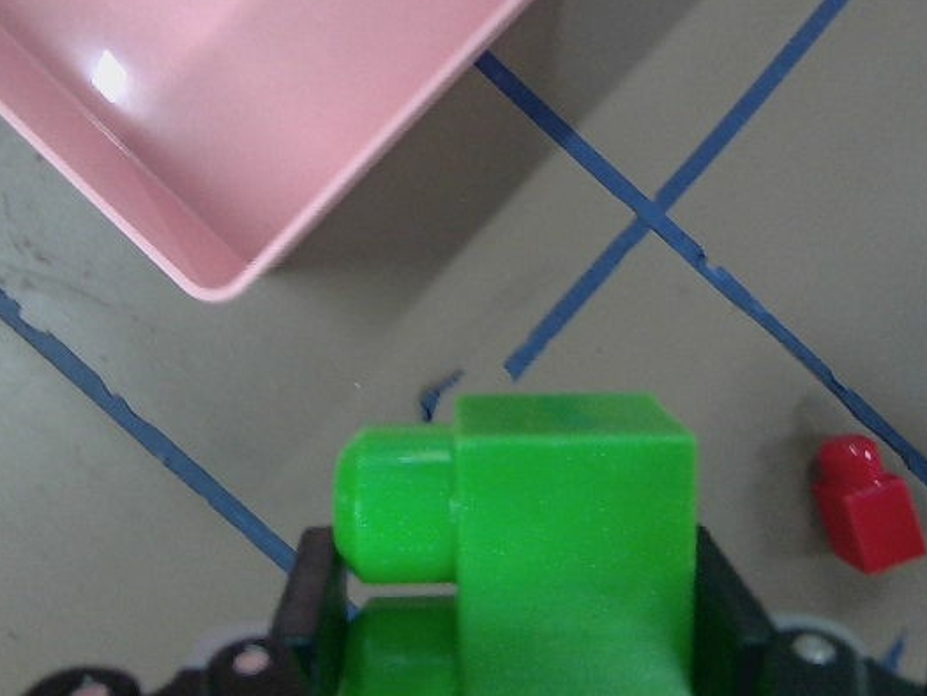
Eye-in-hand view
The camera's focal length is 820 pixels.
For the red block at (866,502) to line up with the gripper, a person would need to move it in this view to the left.
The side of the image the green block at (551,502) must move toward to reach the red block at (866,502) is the right.
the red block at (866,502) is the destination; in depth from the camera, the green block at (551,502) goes farther
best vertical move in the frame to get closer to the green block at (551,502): up
